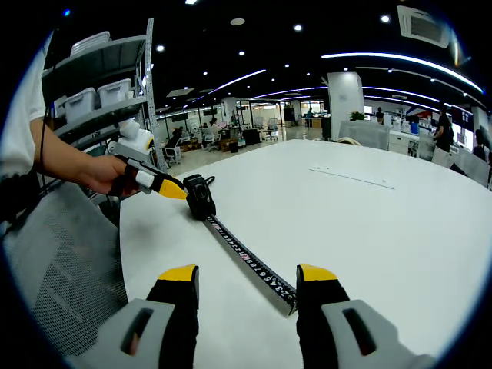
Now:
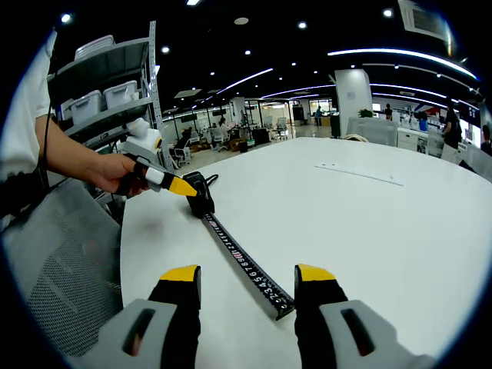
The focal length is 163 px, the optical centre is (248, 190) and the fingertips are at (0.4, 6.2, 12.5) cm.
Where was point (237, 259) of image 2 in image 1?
[245, 260]
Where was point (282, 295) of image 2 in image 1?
[293, 292]
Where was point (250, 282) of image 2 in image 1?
[261, 281]
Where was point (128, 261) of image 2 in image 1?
[129, 263]
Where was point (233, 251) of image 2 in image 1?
[240, 253]
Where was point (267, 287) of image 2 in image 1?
[277, 285]
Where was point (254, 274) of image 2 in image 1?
[264, 273]
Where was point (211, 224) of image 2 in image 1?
[214, 226]
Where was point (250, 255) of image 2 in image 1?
[258, 256]
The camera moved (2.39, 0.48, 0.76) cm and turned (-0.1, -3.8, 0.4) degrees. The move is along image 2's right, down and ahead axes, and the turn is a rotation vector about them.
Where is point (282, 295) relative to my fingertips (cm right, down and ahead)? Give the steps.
Match in image 1: (293, 292)
Lens distortion: too large to triangulate
Estimated depth ~ 13.3 cm
Right of the camera ~ 3.4 cm
Down from the camera ~ 10.3 cm
Offset = (right, down, depth) - fingertips = (3.4, 10.3, 13.3) - (0.4, 6.2, 12.5) = (3.0, 4.1, 0.8) cm
Between the fingers? no
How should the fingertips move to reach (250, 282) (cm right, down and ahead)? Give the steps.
Match in image 1: (261, 281)
Lens distortion: large, but it has little effect on this depth
With the camera's turn undone = (261, 281) rotated by (0.1, 3.8, -0.4) degrees = (273, 281)
Disparity in x = 273 - 250 = 23 px
Pixels from centre = 273 - 248 = 25 px
Depth = (focal length * move right - pixels from centre * move ahead) / disparity = (163 * 2.39 - 25 * 0.76) / 23 = (389.57 - 19) / 23 = 370.57 / 23 = 16.1 cm
Right of the camera ~ 0.3 cm
Down from the camera ~ 10.2 cm
Offset = (right, down, depth) - fingertips = (0.3, 10.2, 16.1) - (0.4, 6.2, 12.5) = (-0.1, 4.0, 3.6) cm
Between the fingers? no
